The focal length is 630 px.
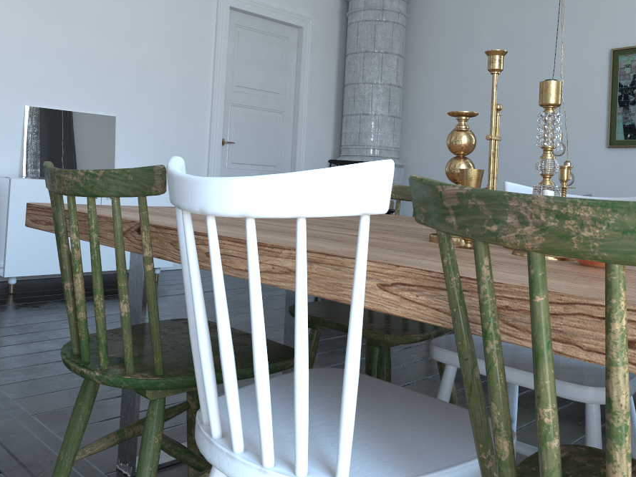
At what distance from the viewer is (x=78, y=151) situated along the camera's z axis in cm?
465

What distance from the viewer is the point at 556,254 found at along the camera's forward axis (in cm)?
54

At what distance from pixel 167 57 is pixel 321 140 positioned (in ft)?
6.40

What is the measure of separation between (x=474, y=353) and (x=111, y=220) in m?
0.86

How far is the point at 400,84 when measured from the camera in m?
6.31

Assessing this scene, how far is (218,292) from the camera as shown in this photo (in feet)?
2.74

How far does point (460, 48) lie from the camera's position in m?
6.10

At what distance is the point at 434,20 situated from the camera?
248 inches

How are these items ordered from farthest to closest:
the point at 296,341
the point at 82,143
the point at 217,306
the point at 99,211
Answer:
the point at 82,143
the point at 99,211
the point at 217,306
the point at 296,341

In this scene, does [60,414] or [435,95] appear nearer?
[60,414]

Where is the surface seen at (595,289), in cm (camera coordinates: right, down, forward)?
(29, 5, 67)

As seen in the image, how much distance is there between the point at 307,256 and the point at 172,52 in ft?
15.4

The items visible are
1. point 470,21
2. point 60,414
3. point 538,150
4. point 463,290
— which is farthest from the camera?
point 470,21

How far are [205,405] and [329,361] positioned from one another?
2.02m

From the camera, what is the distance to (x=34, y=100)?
4405 millimetres

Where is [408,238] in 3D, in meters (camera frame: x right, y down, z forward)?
(0.17, 0.00, 1.23)

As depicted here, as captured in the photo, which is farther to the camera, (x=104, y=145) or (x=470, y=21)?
(x=470, y=21)

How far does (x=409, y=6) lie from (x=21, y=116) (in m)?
4.09

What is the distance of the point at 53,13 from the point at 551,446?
474 centimetres

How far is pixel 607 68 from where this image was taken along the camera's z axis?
202 inches

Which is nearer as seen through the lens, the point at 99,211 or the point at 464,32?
the point at 99,211

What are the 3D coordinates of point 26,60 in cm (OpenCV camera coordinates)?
(-207, -126, 433)

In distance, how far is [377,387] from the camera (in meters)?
1.21
